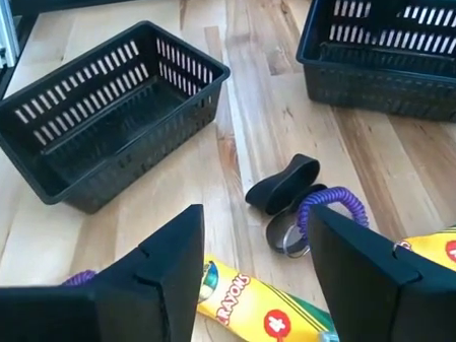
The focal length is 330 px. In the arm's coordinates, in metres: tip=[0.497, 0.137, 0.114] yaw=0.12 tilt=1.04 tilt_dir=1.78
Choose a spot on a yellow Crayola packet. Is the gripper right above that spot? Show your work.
Yellow Crayola packet: pixel (261, 313)
Going straight down, the gripper lands at: (274, 300)
Offset right in the image ≈ -0.007 m
Offset up in the image ≈ -0.007 m
Image right, in the arm's axes = (cos(yaw), sin(yaw)) = (cos(0.12), sin(0.12)) = (0.993, 0.120)
Image up, in the arm's axes = (-sin(yaw), cos(yaw)) = (-0.120, 0.993)
Move = offset right × image right + offset up × image up = -0.007 × (0.993, 0.120) + (-0.007) × (-0.120, 0.993) = (-0.006, -0.008) m
New position = tip + move = (0.497, 0.137) + (-0.006, -0.008) = (0.491, 0.129) m
Length of the move = √((-0.006)² + (-0.008)²) = 0.010 m
Lined up (within 0.02 m)? 0.010 < 0.02, so yes
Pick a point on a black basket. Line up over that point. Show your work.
Black basket: pixel (94, 123)
Going straight down, the gripper lands at: (274, 300)
Offset right in the image ≈ -0.149 m
Offset up in the image ≈ 0.156 m
Image right, in the arm's axes = (cos(yaw), sin(yaw)) = (cos(0.12), sin(0.12)) = (0.993, 0.120)
Image up, in the arm's axes = (-sin(yaw), cos(yaw)) = (-0.120, 0.993)
Move = offset right × image right + offset up × image up = -0.149 × (0.993, 0.120) + 0.156 × (-0.120, 0.993) = (-0.167, 0.137) m
New position = tip + move = (0.497, 0.137) + (-0.167, 0.137) = (0.330, 0.274) m
Length of the move = √((-0.167)² + 0.137²) = 0.216 m
Lined up before the move (within 0.02 m)? 0.216 ≥ 0.02, so no
